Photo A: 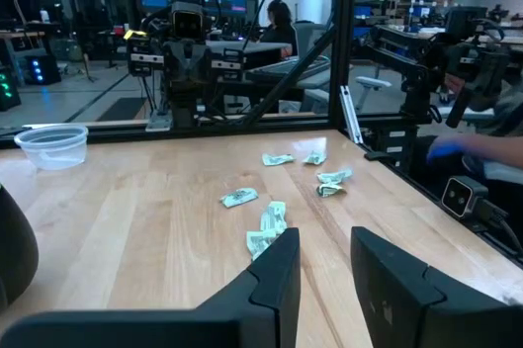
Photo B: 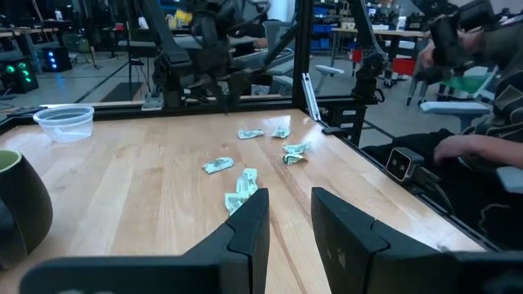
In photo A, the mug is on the left.
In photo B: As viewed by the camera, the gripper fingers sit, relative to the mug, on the right.
